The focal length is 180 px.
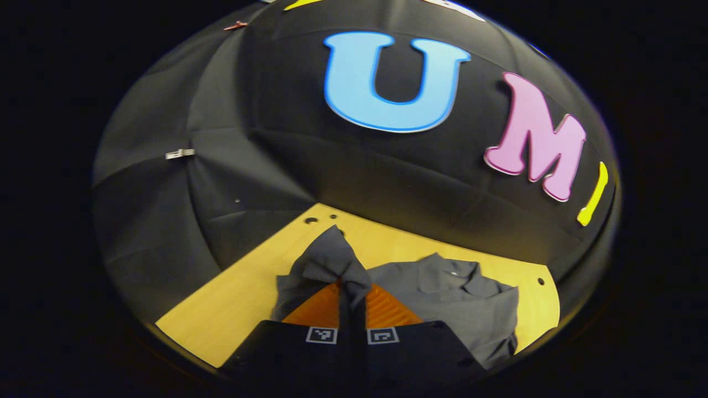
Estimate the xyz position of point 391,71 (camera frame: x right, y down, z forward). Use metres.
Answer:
(0.083, -0.319, 0.269)

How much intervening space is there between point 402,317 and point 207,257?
30.39 inches

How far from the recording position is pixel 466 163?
1.111 feet

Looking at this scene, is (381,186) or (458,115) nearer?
(458,115)

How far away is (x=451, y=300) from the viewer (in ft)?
1.01

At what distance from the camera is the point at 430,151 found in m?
0.36

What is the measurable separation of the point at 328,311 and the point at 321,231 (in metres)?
0.43

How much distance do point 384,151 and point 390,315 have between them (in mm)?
386

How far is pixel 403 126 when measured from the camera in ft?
1.11

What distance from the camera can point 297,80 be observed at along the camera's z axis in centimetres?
33.8

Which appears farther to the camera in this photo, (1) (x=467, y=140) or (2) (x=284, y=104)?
(2) (x=284, y=104)

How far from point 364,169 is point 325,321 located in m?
0.42

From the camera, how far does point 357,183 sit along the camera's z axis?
19.47 inches

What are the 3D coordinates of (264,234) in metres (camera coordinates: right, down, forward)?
(-0.358, 0.140, 0.647)

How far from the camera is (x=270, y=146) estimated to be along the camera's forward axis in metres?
0.50

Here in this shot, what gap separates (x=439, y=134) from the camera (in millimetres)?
325

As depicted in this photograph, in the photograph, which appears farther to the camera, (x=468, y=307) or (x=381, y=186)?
(x=381, y=186)
